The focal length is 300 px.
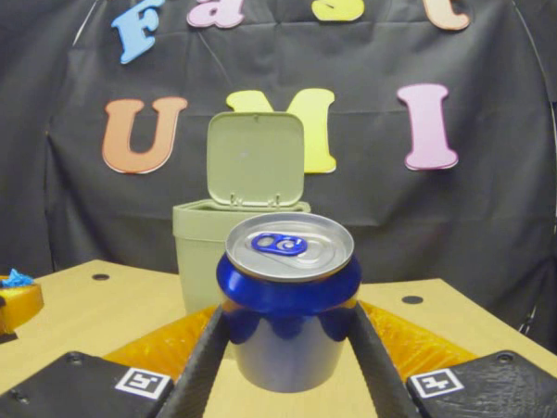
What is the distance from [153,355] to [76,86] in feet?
4.21

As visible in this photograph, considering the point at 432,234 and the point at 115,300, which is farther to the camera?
the point at 432,234

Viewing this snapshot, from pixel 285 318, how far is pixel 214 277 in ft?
1.06

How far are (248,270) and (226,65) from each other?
3.315ft

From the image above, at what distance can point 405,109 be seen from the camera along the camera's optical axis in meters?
0.79

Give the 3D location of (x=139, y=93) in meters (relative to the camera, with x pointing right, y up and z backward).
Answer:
(-0.516, 0.462, -0.922)

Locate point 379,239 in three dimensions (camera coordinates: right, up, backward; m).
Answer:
(0.297, -0.108, -0.845)

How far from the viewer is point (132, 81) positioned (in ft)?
3.02

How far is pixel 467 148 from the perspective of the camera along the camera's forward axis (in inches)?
29.09

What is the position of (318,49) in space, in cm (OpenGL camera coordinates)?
(13.0, 60.2, -85.7)

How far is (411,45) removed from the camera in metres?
0.76

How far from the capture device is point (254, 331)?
11.0 cm

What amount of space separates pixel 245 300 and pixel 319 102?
885 millimetres

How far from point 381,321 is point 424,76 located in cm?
91.8

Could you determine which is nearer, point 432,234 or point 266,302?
point 266,302

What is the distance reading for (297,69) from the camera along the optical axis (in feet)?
2.88

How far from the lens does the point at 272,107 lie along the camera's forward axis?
0.90m

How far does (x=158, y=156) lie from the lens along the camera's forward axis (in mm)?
927

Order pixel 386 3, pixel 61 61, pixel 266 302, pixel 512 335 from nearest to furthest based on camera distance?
pixel 266 302 → pixel 512 335 → pixel 386 3 → pixel 61 61

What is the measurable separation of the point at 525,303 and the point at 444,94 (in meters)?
0.86

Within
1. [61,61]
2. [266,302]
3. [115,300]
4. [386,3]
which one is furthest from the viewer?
[61,61]

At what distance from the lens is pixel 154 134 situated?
0.93 metres

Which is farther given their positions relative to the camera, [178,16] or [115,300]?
[178,16]
